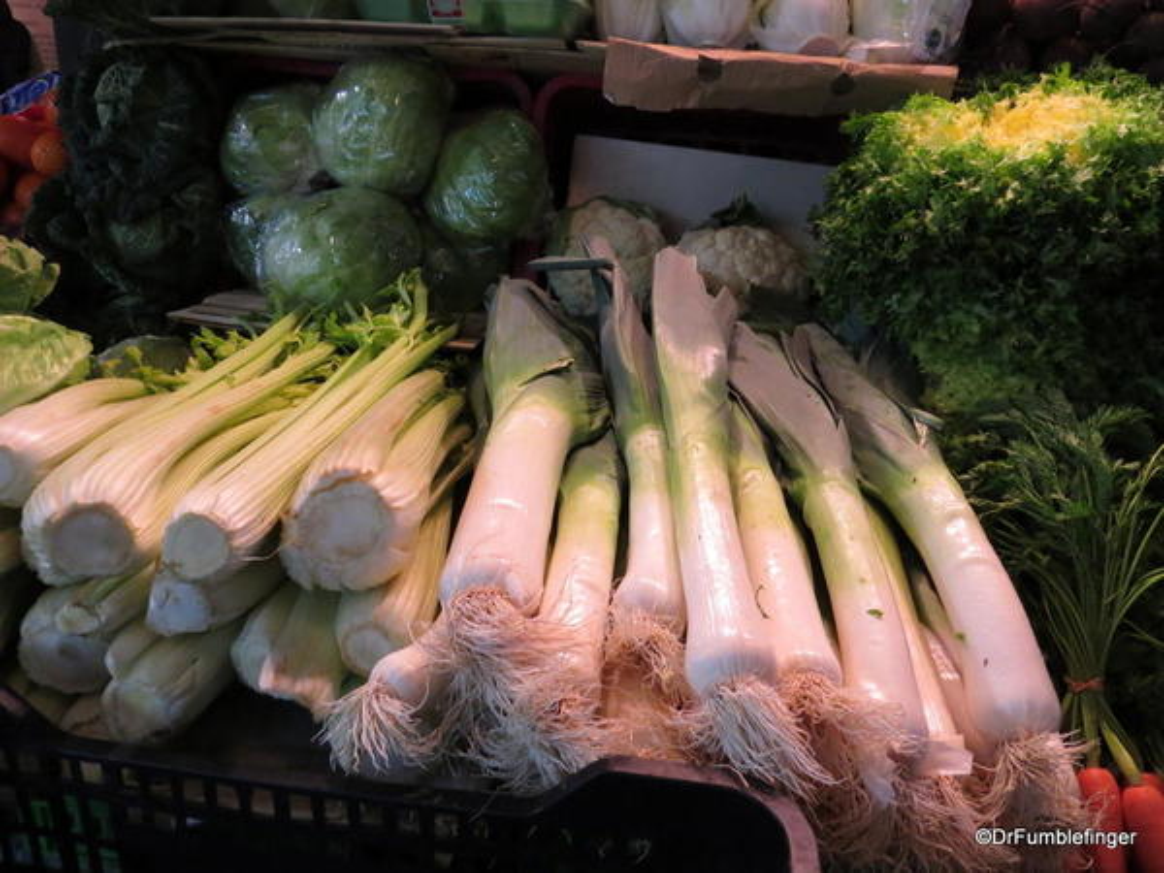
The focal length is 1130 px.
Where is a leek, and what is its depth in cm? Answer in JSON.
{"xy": [718, 544], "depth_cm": 84.7}
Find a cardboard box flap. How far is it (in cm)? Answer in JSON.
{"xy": [761, 82], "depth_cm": 109.5}
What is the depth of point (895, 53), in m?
1.16
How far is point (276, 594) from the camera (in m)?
0.92
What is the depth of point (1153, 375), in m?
1.00
